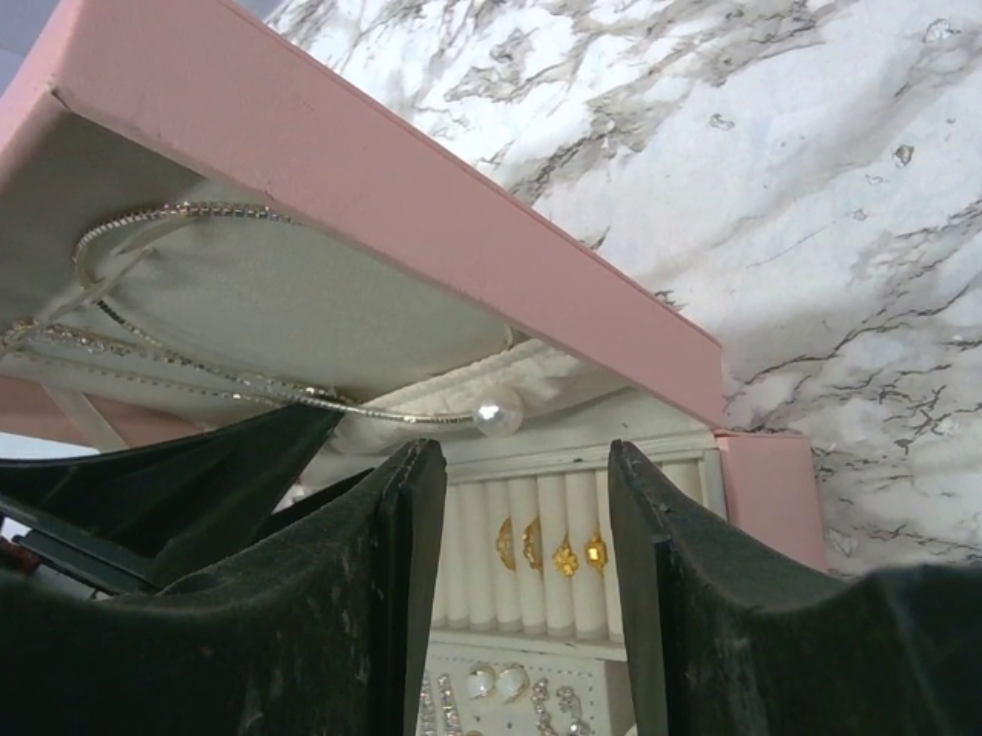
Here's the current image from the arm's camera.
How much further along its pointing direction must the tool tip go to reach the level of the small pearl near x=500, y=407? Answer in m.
To be level with the small pearl near x=500, y=407, the gripper must still advance 0.042 m.
